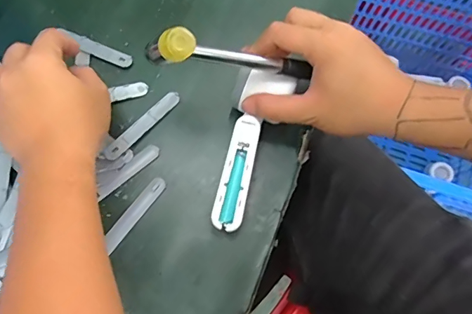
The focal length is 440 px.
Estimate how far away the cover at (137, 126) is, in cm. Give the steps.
Endpoints: (105, 159), (177, 94)
True span ≈ 9.8 cm
Span in the image = √((177 - 105)² + (159 - 94)²) = 97 px
Depth = focal length · true span / span in the image = 440 · 9.8 / 97 = 44.5 cm
